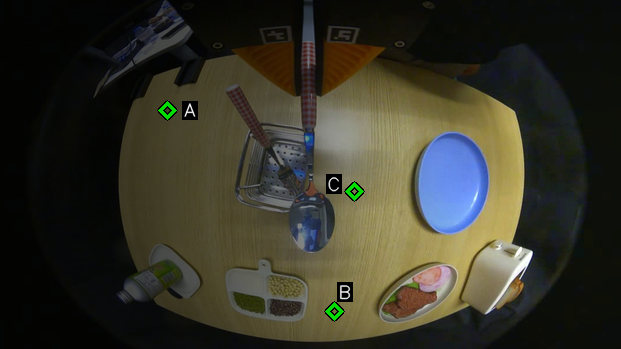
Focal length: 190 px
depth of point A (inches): 11
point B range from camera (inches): 12
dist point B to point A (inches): 23
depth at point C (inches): 12
